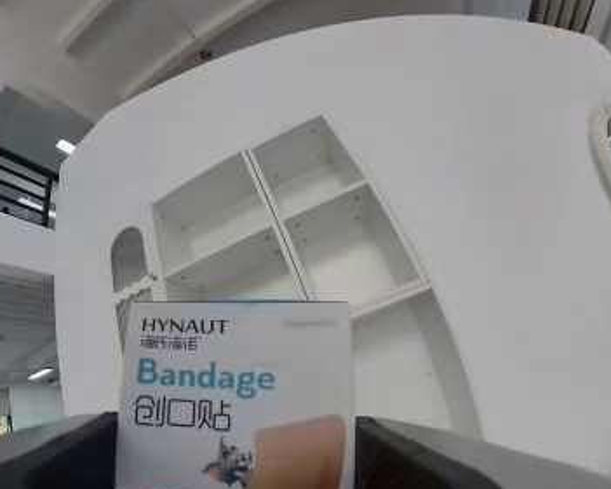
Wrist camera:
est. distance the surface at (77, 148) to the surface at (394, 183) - 2.76 m
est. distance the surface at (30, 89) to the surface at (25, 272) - 2.67 m
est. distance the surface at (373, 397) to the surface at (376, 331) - 0.22 m
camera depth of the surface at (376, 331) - 0.85 m
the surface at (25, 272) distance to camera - 1.30 m
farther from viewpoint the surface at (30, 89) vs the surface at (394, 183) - The surface at (30, 89)
